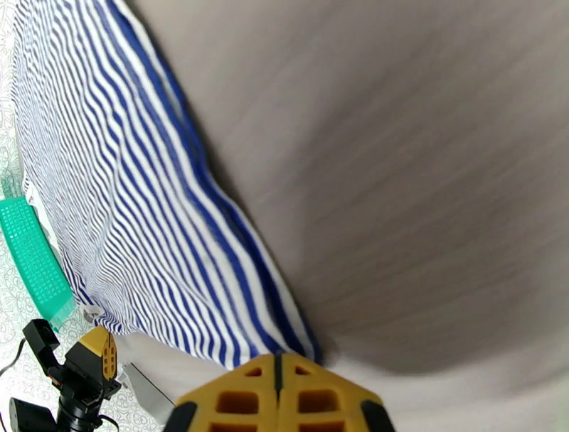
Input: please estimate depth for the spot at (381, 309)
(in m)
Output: Around 0.071 m.
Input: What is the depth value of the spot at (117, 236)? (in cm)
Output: Around 14.3 cm.
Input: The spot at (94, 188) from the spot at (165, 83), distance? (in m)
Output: Around 0.100 m.
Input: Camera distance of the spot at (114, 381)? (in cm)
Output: Around 29.2 cm.
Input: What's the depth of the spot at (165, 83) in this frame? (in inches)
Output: Around 3.0 in.
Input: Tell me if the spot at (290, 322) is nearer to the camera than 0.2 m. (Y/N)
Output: Y.
